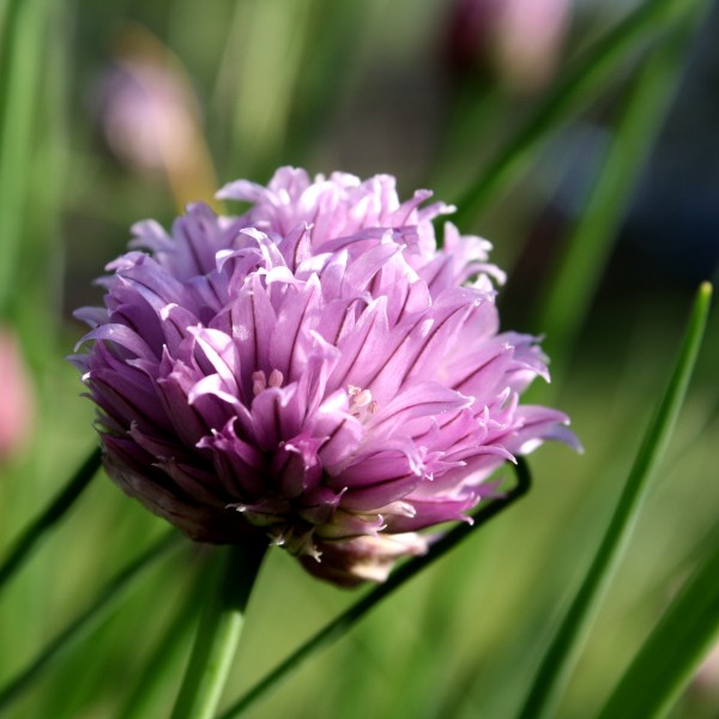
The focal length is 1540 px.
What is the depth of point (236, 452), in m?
0.10
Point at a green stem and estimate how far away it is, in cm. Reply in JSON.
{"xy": [218, 633], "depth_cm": 10.8}
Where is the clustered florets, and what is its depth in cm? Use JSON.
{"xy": [312, 373], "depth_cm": 10.5}
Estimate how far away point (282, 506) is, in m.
0.11
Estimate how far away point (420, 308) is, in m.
0.11
